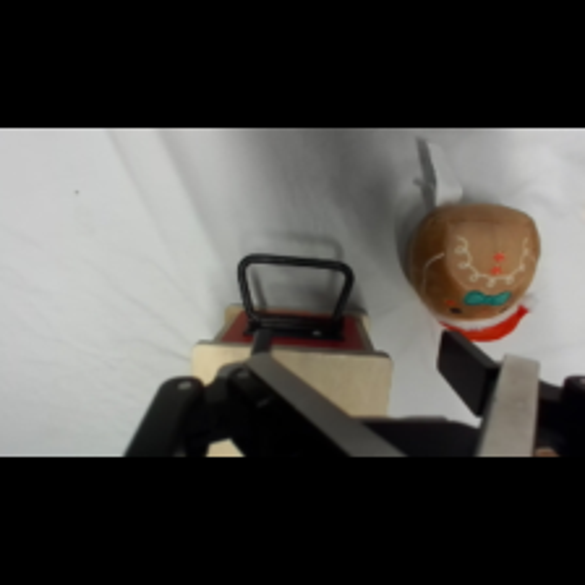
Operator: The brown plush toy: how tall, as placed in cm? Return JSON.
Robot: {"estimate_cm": 7.4}
